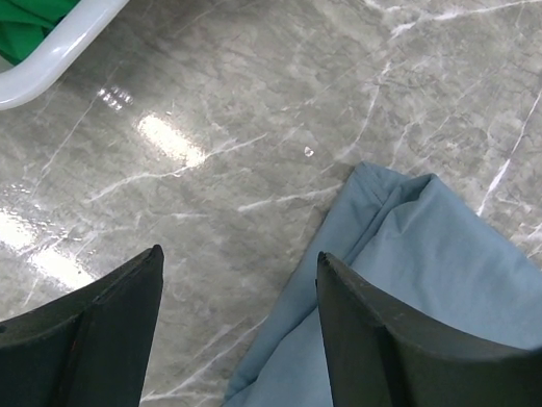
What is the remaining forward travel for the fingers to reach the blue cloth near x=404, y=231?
about 0.086 m
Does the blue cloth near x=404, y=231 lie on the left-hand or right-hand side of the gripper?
right
